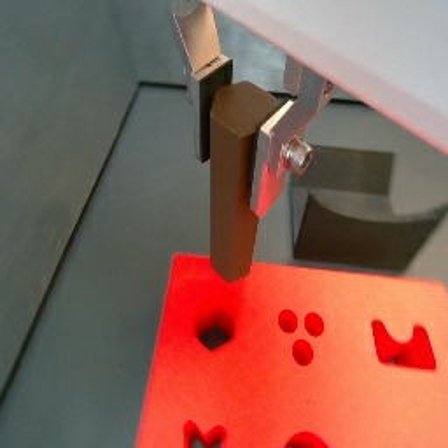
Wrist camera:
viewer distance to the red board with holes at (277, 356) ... 20.0cm.
